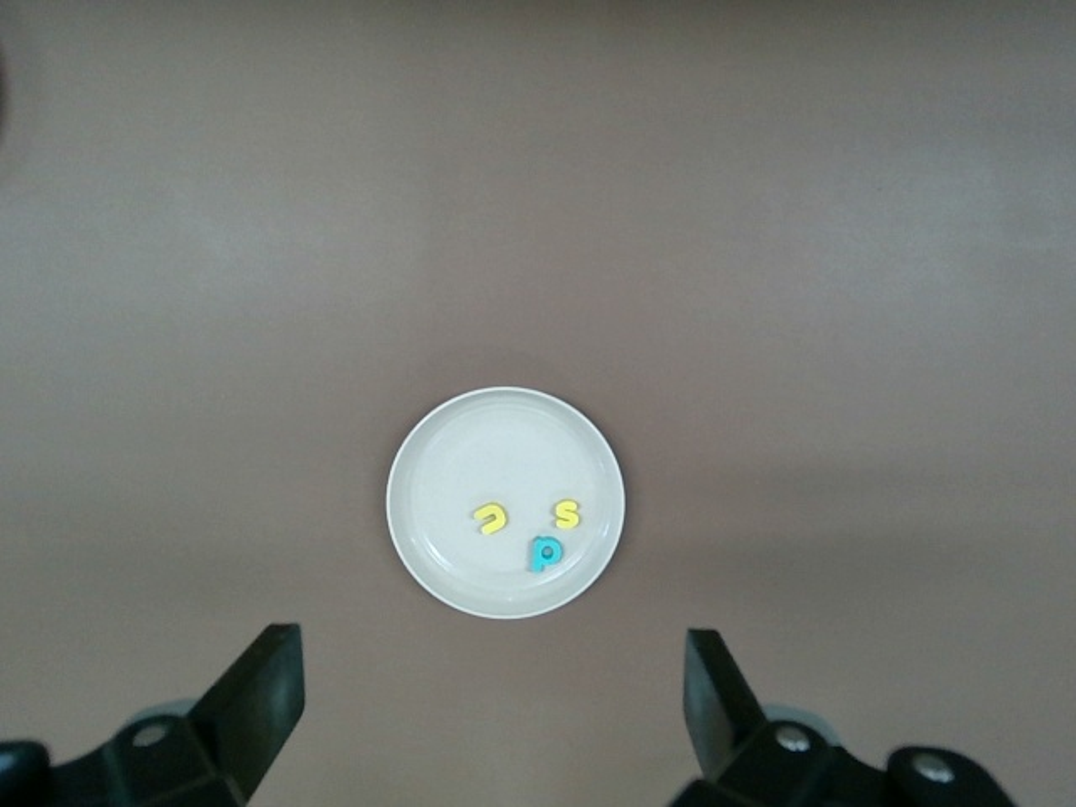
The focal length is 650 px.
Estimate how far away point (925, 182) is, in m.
0.532
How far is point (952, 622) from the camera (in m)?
0.576
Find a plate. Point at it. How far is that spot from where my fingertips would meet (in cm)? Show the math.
Where the fingertips would meet: pixel (499, 643), depth ≈ 16.4 cm
Plate: pixel (506, 483), depth ≈ 55.8 cm
Forward = object depth - fingertip depth = 55.8 - 16.4 = 39.4 cm
Right of the fingertips ≈ -1.9 cm
Down from the fingertips ≈ 0.6 cm
Straight-line distance = √(forward² + right² + down²) = √(39.4² + (-1.9)² + 0.6²) = 39.5 cm
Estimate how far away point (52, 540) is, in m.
0.567
